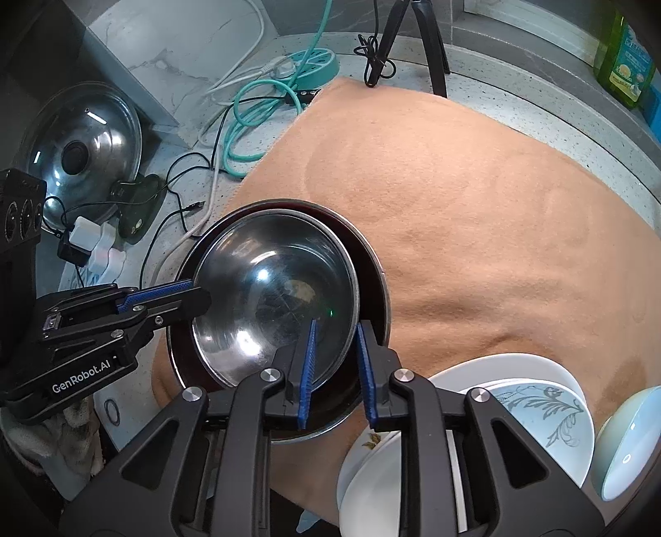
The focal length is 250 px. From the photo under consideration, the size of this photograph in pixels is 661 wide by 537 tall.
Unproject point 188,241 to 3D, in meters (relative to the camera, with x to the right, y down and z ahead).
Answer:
(-0.188, -0.027, 0.296)

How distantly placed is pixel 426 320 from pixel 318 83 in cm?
37.2

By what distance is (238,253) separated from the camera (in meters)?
0.161

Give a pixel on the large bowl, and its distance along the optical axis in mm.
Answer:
(374,281), 126 mm

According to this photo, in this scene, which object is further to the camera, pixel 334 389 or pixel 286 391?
pixel 334 389

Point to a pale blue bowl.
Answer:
[628, 446]

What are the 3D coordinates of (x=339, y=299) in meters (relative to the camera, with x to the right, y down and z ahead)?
(0.005, 0.021, 0.143)

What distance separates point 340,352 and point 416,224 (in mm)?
121

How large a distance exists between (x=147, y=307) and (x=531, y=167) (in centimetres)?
32.9

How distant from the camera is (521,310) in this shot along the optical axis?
0.150m

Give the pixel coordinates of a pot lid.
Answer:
(79, 153)

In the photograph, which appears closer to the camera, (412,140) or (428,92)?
(412,140)

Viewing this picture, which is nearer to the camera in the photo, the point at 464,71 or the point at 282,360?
the point at 282,360

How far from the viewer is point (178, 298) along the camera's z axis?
12.9cm

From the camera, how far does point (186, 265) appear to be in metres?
0.156

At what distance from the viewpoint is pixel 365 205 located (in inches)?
8.27

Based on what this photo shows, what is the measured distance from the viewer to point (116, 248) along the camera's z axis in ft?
1.081

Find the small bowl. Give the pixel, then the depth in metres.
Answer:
[273,298], 0.162 metres

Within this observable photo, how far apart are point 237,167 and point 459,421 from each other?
354 millimetres

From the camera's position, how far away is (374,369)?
0.274ft

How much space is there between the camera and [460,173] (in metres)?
0.197
